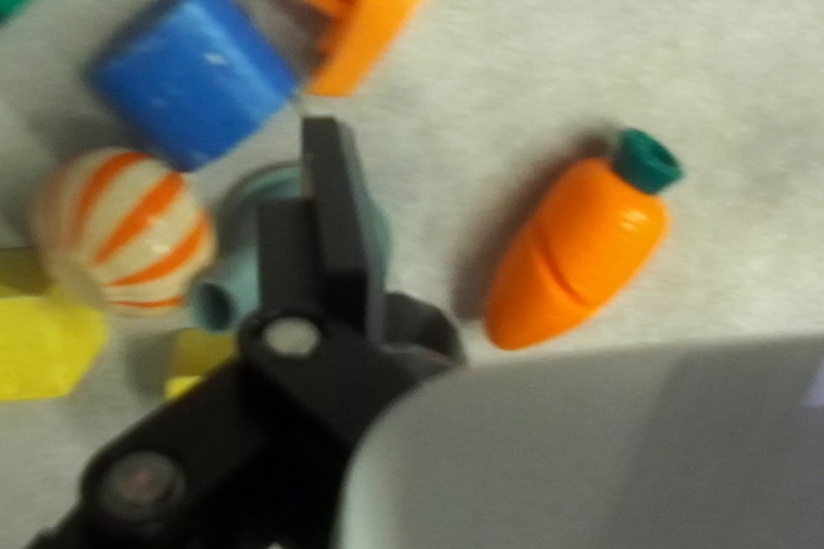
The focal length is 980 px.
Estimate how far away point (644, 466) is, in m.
0.072
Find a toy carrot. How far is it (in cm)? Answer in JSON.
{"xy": [575, 252], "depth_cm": 28.5}
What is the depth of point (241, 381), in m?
0.105
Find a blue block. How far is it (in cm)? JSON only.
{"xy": [195, 71], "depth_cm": 25.9}
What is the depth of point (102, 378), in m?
0.345
